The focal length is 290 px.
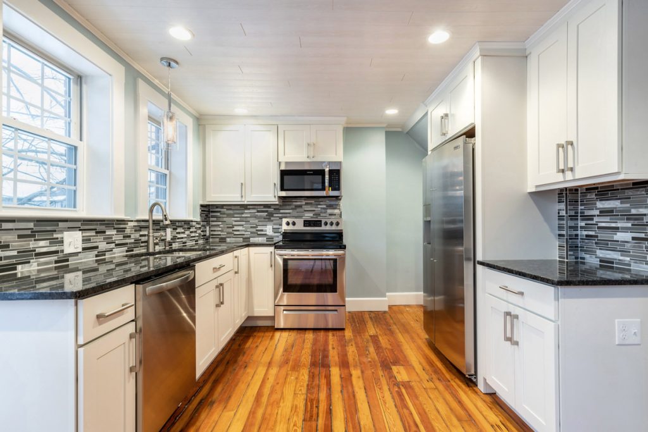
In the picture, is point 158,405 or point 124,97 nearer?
point 158,405

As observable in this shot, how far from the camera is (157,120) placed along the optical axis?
2723 millimetres

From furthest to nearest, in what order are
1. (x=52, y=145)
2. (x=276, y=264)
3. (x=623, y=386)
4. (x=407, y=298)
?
1. (x=407, y=298)
2. (x=276, y=264)
3. (x=52, y=145)
4. (x=623, y=386)

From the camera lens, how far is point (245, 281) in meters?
3.02

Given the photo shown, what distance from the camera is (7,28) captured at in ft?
4.85

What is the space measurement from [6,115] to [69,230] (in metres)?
0.65

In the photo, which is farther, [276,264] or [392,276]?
[392,276]

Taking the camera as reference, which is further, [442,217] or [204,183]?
[204,183]

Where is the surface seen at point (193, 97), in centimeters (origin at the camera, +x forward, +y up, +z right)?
(284, 116, -128)

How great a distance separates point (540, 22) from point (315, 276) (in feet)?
8.62

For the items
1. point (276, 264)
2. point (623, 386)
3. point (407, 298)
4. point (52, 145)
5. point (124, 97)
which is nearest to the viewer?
point (623, 386)

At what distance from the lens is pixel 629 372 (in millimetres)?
1321

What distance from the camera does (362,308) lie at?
3.66 m

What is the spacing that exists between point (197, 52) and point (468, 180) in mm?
2120

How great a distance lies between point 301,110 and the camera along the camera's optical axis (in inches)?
125

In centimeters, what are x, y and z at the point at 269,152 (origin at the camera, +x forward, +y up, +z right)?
(339, 74, -64)

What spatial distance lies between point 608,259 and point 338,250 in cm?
203

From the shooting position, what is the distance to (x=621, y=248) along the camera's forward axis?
168 cm

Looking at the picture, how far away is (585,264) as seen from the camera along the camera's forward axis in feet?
5.90

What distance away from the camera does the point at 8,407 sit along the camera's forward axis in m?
0.99

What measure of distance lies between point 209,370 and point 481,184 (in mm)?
2414

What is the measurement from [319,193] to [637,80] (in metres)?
2.54

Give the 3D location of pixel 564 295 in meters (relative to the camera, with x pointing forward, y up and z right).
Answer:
(1.35, -0.37, 1.11)
